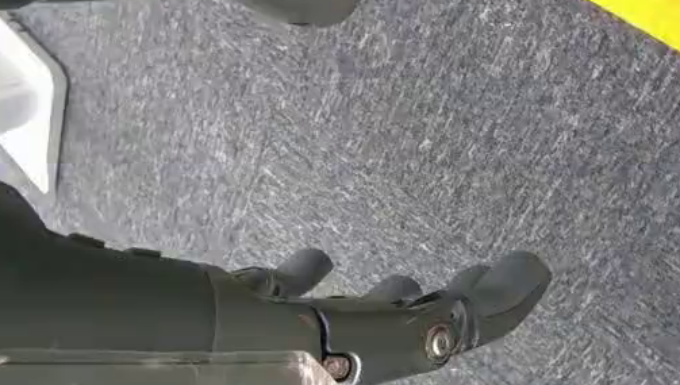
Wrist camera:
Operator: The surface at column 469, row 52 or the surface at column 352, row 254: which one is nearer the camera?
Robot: The surface at column 469, row 52, I think.
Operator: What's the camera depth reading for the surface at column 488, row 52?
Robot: Around 61.6 cm.
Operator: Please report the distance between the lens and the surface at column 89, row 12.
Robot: About 104.9 cm.
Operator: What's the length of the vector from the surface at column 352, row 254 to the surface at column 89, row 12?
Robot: Best guess: 63.8 cm.
